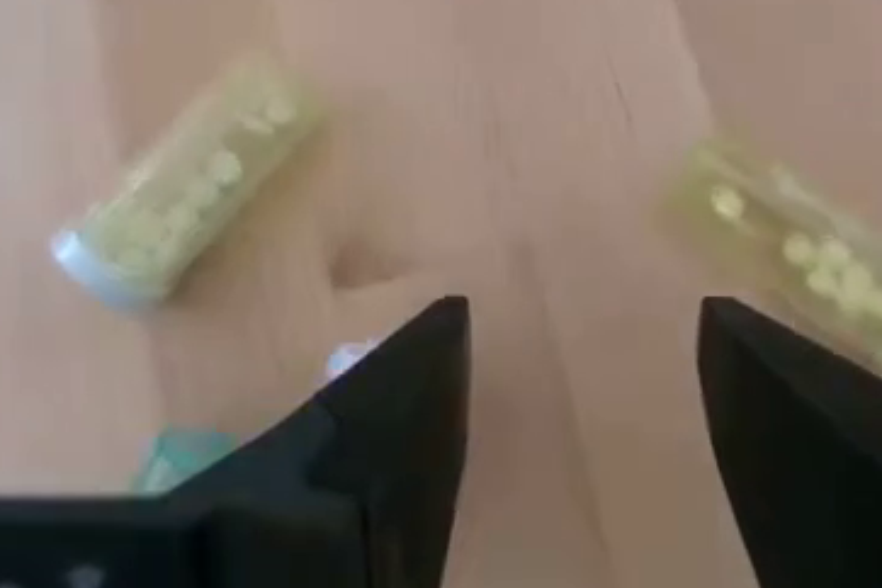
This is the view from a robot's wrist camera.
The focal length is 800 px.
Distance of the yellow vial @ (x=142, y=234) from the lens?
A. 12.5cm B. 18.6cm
B
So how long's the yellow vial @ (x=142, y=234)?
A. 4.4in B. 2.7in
B
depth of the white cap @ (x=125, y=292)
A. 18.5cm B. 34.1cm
A
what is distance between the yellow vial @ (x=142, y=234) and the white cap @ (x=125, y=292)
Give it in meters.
0.014m.
